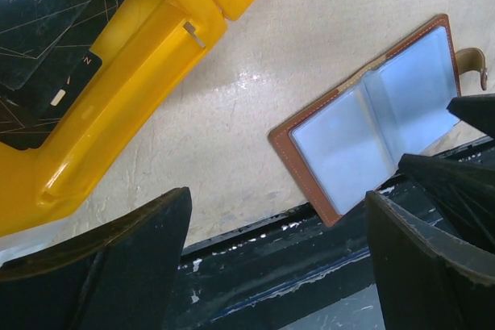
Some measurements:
Operator: Need the left-right offset of the yellow bin @ column 17, row 189 wrt the fingertips.
Robot: It comes to 10.8cm to the left.
Operator: the depth at the yellow bin @ column 17, row 189?
Robot: Estimated at 14.3cm.
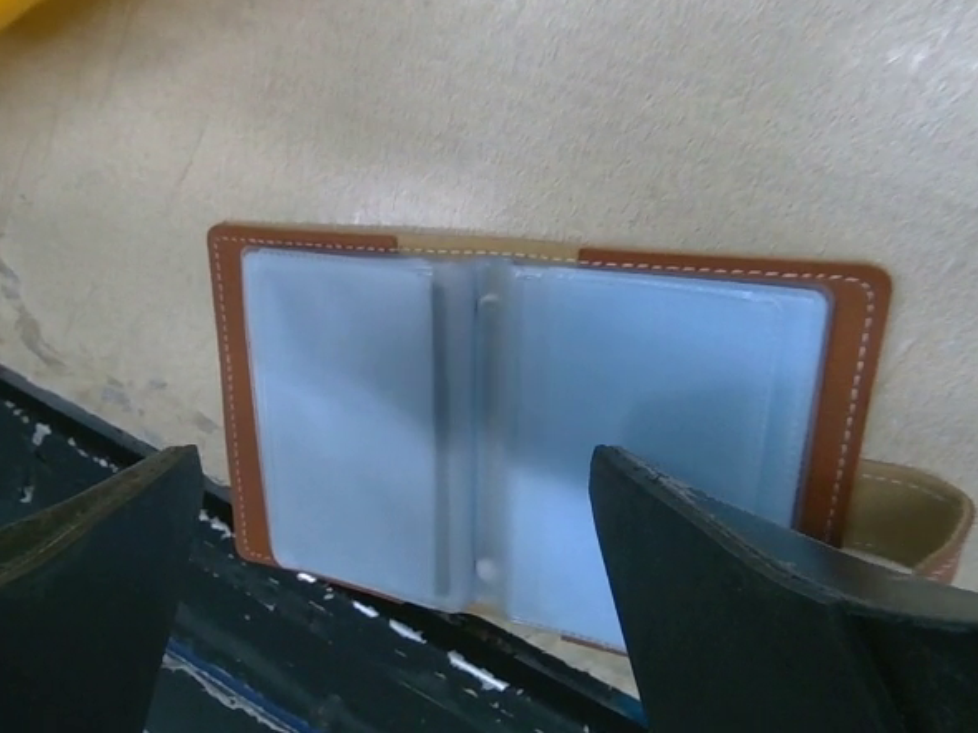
Operator: Need the left-right offset of the wallet @ column 443, row 359 wrt the fingertips.
Robot: It comes to 1.2cm to the right.
Operator: the depth at the wallet @ column 443, row 359?
Robot: Estimated at 17.1cm.
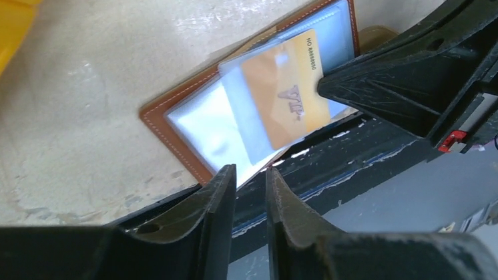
Operator: Need the left-right offset of the card holder @ column 173, row 136 wrt the fingertips.
Robot: It comes to 5.3cm to the left.
Operator: the depth at the gold VIP card @ column 282, row 73?
Robot: Estimated at 19.3cm.
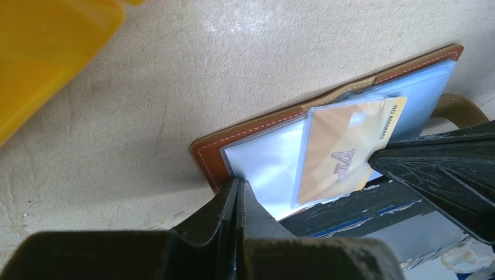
Operator: Need the left-right offset of the gold VIP card @ column 349, row 128 wrt the fingertips.
Robot: It comes to 6.3cm to the right.
Operator: the depth at the card holder @ column 206, row 146?
Robot: Estimated at 12.1cm.
